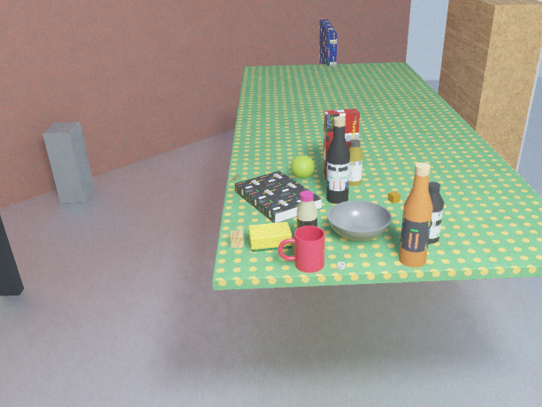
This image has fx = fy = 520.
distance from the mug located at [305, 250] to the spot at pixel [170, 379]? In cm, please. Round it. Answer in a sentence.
The 3D distance between the mug located at [305, 250] and the spot at pixel [170, 379] comes to 119 cm.
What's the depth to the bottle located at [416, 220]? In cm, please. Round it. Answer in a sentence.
The depth of the bottle located at [416, 220] is 107 cm.
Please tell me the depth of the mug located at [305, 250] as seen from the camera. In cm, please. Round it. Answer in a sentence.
Seen from the camera, the mug located at [305, 250] lies at a depth of 110 cm.
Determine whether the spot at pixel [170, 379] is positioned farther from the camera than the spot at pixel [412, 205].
yes
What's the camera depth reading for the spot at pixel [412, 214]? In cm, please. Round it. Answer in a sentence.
The estimated depth of the spot at pixel [412, 214] from the camera is 107 cm.
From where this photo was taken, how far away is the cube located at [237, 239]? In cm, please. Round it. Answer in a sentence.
The cube located at [237, 239] is at a depth of 121 cm.
